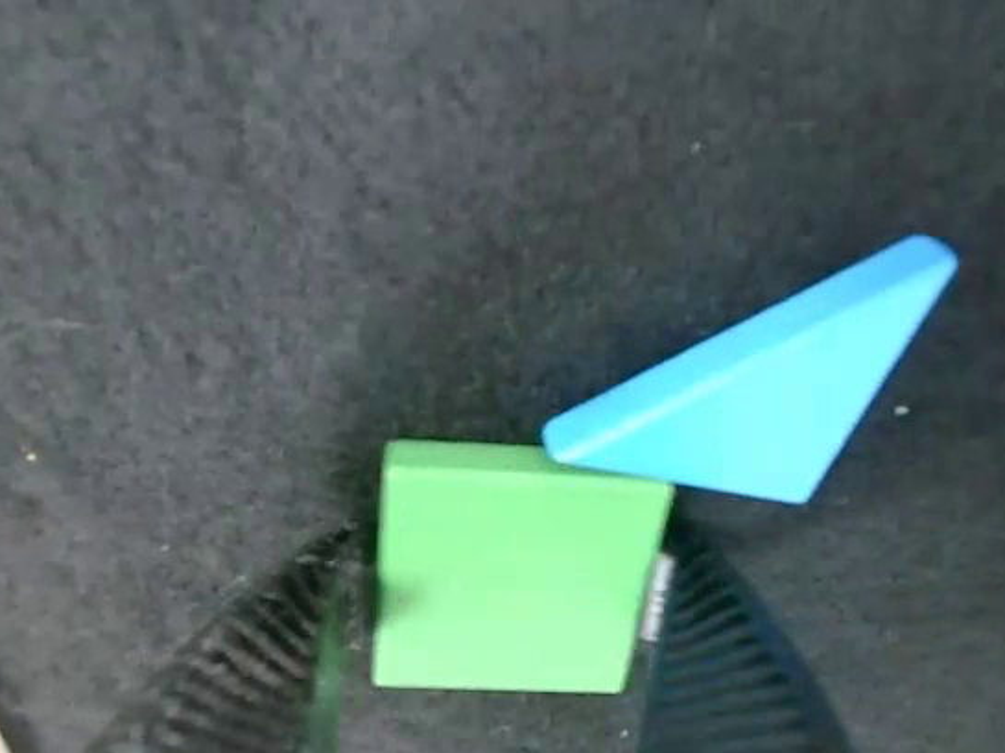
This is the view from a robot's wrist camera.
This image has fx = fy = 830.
Which horizontal direction in the image must a gripper holding the blue triangle go to deliver it to the green square, left or right? Left.
If a tracker's offset is estimated x minus true x (rightward positive), and it put the estimate on the blue triangle when the truth was the green square, is the offset positive or negative? Positive.
If you rotated this photo by 180 degrees, would the green square be the higher of the two, compared with the blue triangle? Yes.
